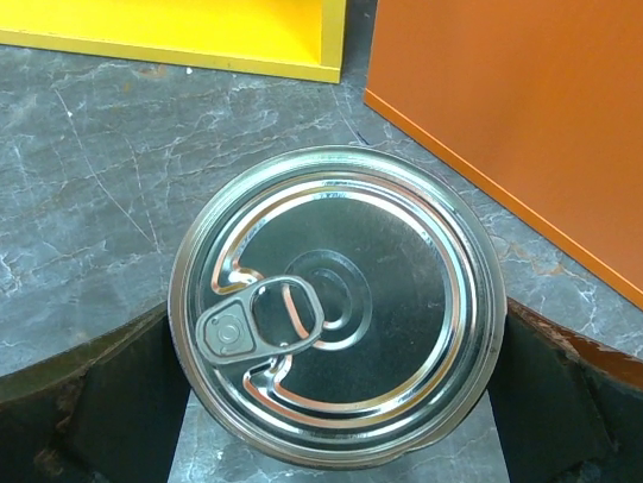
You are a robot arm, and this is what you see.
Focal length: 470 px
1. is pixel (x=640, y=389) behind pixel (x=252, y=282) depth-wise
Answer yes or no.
No
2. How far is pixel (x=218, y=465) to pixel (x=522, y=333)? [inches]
6 inches
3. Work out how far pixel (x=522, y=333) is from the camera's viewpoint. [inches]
4 inches
